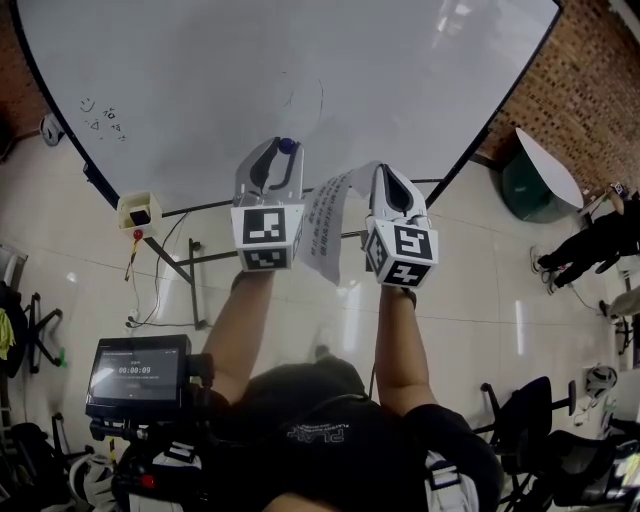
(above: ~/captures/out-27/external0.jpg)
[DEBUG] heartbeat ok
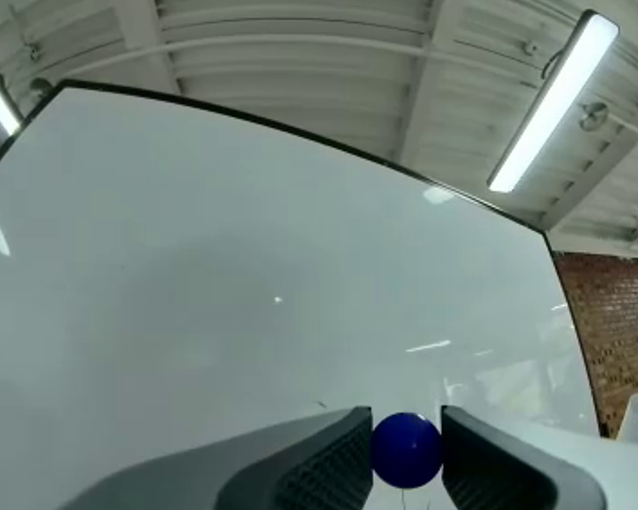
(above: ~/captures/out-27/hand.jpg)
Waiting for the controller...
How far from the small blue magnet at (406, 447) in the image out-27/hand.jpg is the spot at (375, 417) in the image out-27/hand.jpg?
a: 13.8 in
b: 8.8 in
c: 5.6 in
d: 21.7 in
b
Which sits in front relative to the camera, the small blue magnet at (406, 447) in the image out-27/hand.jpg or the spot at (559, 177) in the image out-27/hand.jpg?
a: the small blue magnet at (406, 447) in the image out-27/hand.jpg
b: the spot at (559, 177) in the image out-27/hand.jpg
a
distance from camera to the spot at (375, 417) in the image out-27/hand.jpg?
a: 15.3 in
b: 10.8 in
b
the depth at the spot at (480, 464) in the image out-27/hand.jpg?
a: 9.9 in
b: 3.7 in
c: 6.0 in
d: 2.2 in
d
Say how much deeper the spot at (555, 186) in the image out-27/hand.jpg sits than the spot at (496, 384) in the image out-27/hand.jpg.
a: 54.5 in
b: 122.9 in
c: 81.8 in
a
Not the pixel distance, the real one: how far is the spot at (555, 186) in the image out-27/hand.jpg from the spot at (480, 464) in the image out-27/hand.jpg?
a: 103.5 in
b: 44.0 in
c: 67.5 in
a
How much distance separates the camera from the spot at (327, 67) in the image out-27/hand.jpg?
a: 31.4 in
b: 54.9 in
b
